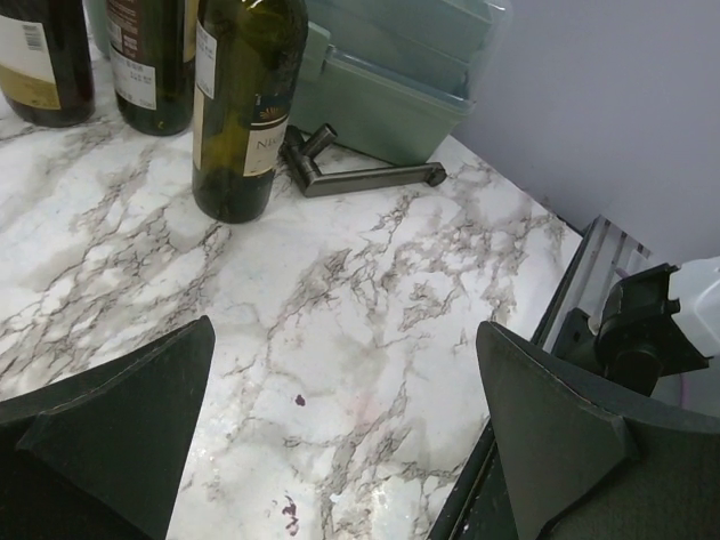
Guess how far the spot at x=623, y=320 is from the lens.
~360 millimetres
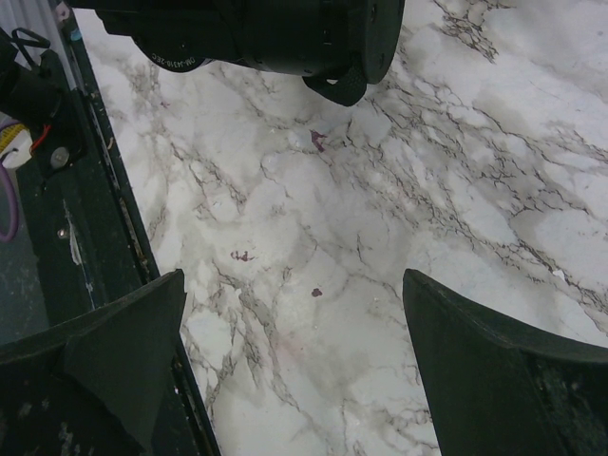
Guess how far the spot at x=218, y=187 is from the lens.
~387 millimetres
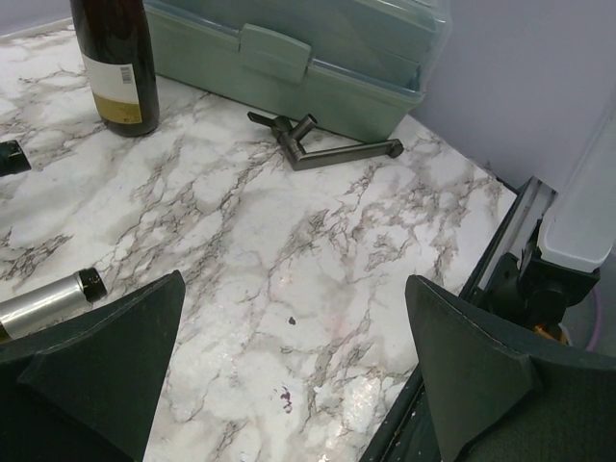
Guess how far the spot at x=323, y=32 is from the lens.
~475 millimetres
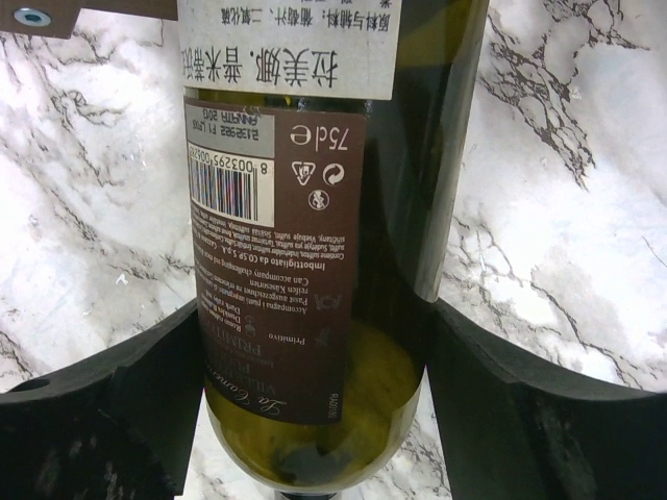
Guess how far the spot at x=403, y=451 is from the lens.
~100 millimetres
